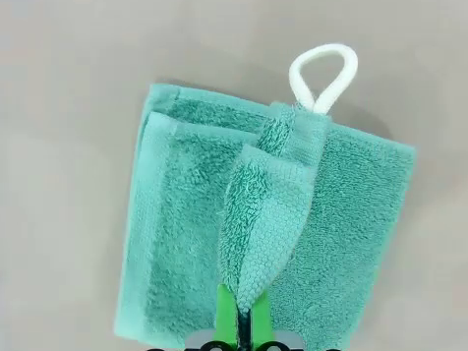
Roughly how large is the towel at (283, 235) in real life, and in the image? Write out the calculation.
Actual span ≈ 16.9 cm
Endpoints: (129, 209), (381, 253)
Span in the image = sqrt((381 - 129)^2 + (253 - 209)^2) = 256 px
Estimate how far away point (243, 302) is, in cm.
12.4
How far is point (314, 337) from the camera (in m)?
0.22
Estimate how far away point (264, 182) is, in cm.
12.4
